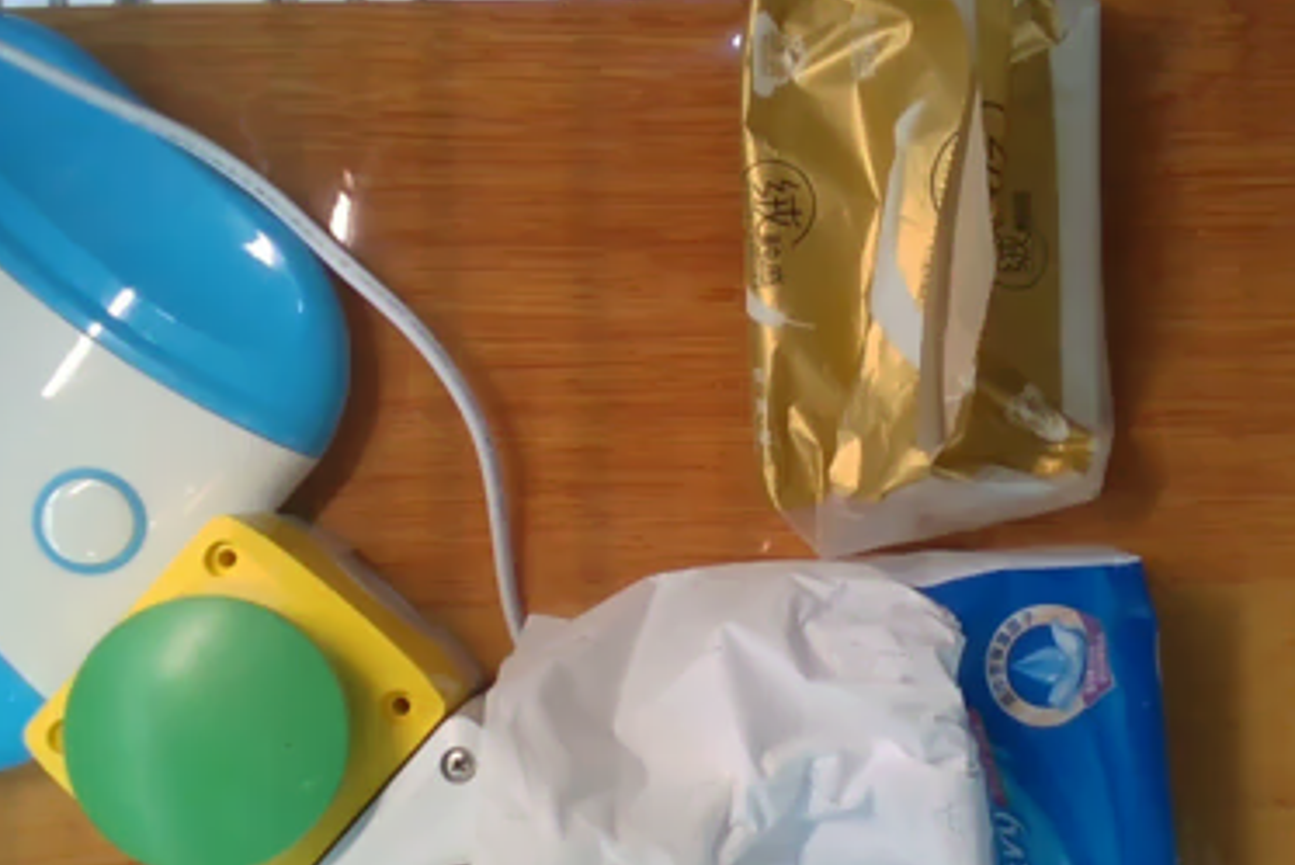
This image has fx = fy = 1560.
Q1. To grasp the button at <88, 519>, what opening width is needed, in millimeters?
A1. about 26 mm

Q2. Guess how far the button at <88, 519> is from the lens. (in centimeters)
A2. about 39.1 cm

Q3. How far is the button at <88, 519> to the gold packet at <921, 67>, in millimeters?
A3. about 234 mm

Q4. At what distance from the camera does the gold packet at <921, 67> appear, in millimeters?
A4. about 382 mm

